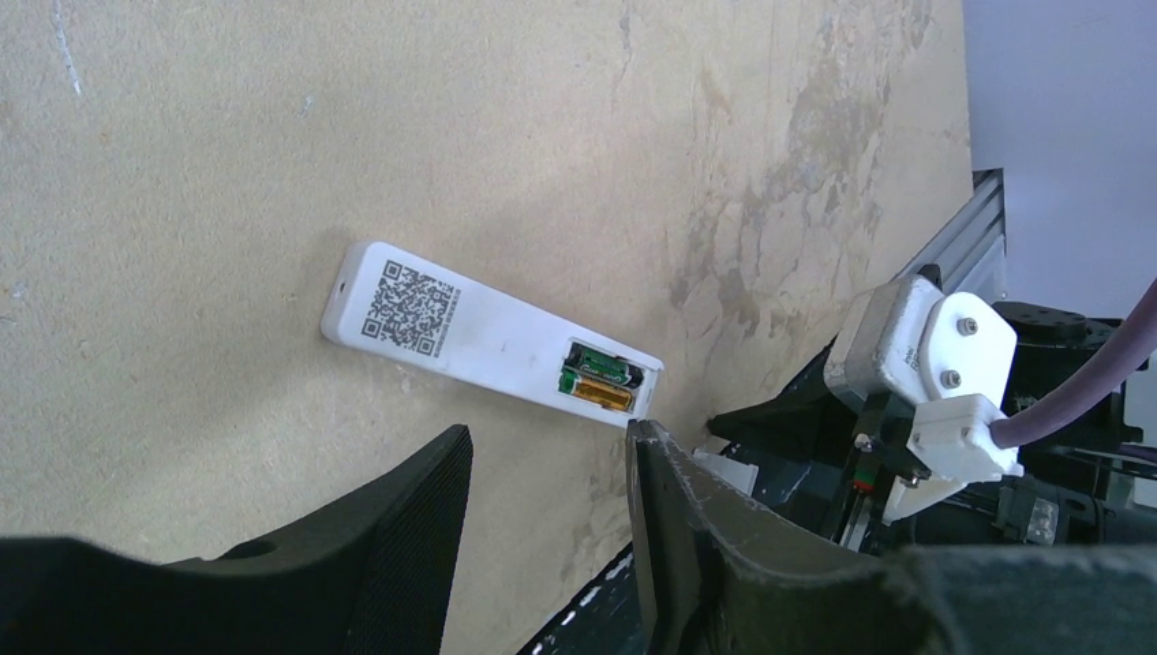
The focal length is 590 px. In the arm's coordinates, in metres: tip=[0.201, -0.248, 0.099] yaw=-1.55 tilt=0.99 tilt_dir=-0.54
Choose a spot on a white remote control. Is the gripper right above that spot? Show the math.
White remote control: pixel (470, 328)
Where the gripper would land: (410, 385)
Gap right in the picture ≈ 0.012 m
Gap up in the picture ≈ 0.023 m
Picture right, in the arm's axes = (cos(yaw), sin(yaw)) = (cos(-1.55), sin(-1.55)) = (0.021, -1.000)
Picture up, in the arm's axes = (-sin(yaw), cos(yaw)) = (1.000, 0.021)
Move = gap right × picture right + gap up × picture up = 0.012 × (0.021, -1.000) + 0.023 × (1.000, 0.021) = (0.023, -0.012) m
Goal = tip + move = (0.201, -0.248) + (0.023, -0.012) = (0.224, -0.260) m
Length of the move = √(0.023² + (-0.012)²) = 0.026 m
Lined up (within 0.02 m)? 0.026 ≥ 0.02, so no
